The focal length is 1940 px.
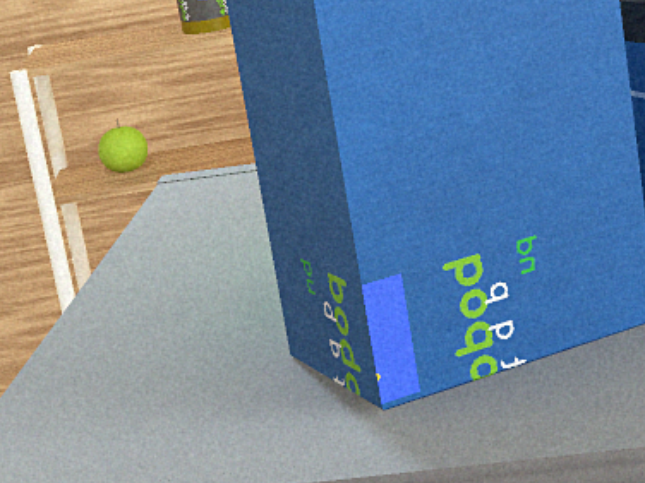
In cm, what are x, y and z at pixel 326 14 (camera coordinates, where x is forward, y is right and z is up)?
(49.0, 0.1, 5.7)

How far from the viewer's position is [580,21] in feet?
1.711

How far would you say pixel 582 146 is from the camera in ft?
1.736

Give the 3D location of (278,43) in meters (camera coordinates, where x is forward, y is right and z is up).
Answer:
(0.517, -0.012, 0.052)

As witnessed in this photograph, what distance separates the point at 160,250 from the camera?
709 mm

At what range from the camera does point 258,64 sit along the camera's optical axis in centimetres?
53.4

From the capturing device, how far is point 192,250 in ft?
2.302

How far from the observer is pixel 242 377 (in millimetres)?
563

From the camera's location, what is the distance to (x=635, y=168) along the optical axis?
53.8 cm

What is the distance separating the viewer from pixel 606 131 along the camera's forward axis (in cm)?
53.1

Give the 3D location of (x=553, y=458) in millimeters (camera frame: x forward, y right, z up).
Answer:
(471, 56, -53)

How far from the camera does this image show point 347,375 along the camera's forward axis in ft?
1.756
